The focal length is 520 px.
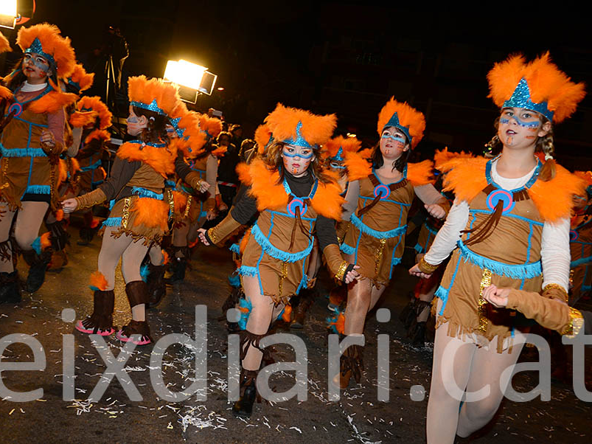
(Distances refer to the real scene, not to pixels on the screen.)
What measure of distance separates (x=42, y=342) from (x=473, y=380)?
3.56 meters

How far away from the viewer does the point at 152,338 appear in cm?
521

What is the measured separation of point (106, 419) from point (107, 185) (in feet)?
7.11

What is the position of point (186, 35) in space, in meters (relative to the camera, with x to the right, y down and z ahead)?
(-6.25, -10.59, 29.57)

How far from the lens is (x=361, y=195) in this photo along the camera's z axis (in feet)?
17.4

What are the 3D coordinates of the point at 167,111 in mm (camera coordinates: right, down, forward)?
(-1267, -1096, 5131)

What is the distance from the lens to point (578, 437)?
4587 mm

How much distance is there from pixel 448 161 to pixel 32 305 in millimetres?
4432

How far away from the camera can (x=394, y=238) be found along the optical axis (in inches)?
205

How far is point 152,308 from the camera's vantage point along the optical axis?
20.7ft

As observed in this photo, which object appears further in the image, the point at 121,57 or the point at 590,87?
the point at 590,87

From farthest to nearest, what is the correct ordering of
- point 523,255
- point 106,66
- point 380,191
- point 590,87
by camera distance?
1. point 590,87
2. point 106,66
3. point 380,191
4. point 523,255

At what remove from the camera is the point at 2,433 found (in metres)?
3.07

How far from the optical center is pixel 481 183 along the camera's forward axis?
330 centimetres

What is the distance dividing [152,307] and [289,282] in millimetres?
2859

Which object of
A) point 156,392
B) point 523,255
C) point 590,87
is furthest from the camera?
point 590,87

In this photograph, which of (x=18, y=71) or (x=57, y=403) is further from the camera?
(x=18, y=71)

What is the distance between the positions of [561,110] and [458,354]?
1643mm

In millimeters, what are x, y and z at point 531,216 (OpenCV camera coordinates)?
(1402, -33, 3125)

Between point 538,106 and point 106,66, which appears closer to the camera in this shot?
point 538,106

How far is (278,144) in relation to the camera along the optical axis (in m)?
4.23

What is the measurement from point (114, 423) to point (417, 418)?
2.50 metres

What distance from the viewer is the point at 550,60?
343 cm
